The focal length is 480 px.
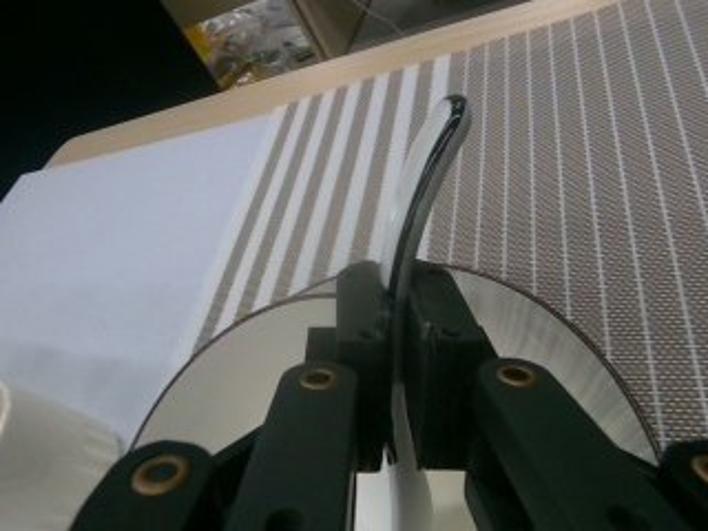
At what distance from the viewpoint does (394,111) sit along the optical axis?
1.062 ft

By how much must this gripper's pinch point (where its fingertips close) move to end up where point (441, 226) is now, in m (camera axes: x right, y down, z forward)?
(0.038, -0.026, 0.135)

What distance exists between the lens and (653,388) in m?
0.165

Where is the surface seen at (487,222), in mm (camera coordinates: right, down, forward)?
(65, -21, 236)

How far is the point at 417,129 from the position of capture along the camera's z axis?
0.992 ft

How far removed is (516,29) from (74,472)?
362 millimetres

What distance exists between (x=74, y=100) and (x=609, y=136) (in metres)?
1.178

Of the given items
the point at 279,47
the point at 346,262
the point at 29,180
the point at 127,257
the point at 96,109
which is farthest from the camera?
the point at 279,47

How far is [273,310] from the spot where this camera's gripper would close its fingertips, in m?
0.057

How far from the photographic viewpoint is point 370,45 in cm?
173.7

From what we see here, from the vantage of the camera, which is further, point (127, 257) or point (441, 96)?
point (127, 257)

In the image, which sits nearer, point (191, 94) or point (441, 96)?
point (441, 96)

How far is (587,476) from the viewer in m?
0.053

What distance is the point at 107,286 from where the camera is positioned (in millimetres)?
359

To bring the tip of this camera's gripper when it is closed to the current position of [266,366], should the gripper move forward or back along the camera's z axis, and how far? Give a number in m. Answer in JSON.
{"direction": "forward", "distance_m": 0.054}

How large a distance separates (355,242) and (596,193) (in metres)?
0.122

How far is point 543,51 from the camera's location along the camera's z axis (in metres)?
0.291

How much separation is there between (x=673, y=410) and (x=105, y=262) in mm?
382

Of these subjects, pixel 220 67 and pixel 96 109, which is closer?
pixel 96 109

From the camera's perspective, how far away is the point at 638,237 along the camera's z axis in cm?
19.8

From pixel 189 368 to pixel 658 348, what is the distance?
16.3 centimetres

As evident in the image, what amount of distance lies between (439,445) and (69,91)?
126.0 cm

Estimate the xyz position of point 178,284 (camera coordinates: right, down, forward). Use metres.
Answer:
(-0.118, 0.013, 0.321)

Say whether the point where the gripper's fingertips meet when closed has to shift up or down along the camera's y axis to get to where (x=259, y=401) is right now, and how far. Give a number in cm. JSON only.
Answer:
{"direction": "down", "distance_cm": 4.2}

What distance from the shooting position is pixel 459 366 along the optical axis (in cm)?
7.6

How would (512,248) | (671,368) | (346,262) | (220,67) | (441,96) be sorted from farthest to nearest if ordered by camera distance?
(220,67) → (441,96) → (346,262) → (512,248) → (671,368)

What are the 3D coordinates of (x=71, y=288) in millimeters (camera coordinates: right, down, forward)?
(-227, 19, 382)
